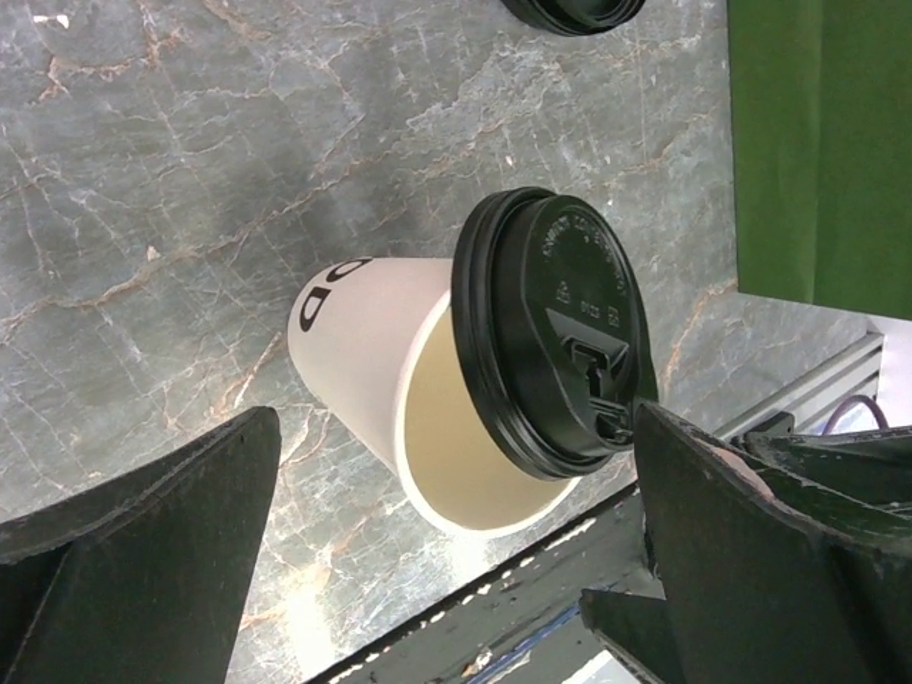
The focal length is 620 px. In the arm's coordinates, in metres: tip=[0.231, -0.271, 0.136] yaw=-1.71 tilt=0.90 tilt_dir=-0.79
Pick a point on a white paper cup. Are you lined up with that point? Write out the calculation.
White paper cup: pixel (369, 321)
Spot straight below the gripper: (343, 372)
Gap right in the picture ≈ 0.004 m
Gap up in the picture ≈ 0.018 m
Picture right, in the arm's axes = (cos(yaw), sin(yaw)) = (cos(-1.71), sin(-1.71)) = (-0.139, -0.990)
Picture up, in the arm's axes = (-sin(yaw), cos(yaw)) = (0.990, -0.139)
Move = gap right · picture right + gap up · picture up = 0.004 · (-0.139, -0.990) + 0.018 · (0.990, -0.139) = (0.017, -0.006) m
New position = tip + move = (0.231, -0.271) + (0.017, -0.006) = (0.248, -0.277) m
Distance to move = √(0.017² + (-0.006)²) = 0.018 m
Lined up (within 0.02 m)? 0.018 < 0.02, so yes
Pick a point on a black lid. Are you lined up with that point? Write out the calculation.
Black lid: pixel (550, 327)
Spot straight below the gripper: (343, 372)
Gap right in the picture ≈ 0.032 m
Gap up in the picture ≈ 0.020 m
Picture right, in the arm's axes = (cos(yaw), sin(yaw)) = (cos(-1.71), sin(-1.71)) = (-0.139, -0.990)
Picture up, in the arm's axes = (-sin(yaw), cos(yaw)) = (0.990, -0.139)
Move = gap right · picture right + gap up · picture up = 0.032 · (-0.139, -0.990) + 0.020 · (0.990, -0.139) = (0.015, -0.034) m
New position = tip + move = (0.231, -0.271) + (0.015, -0.034) = (0.246, -0.305) m
Distance to move = √(0.015² + (-0.034)²) = 0.037 m
Lined up (within 0.02 m)? 0.037 ≥ 0.02, so no
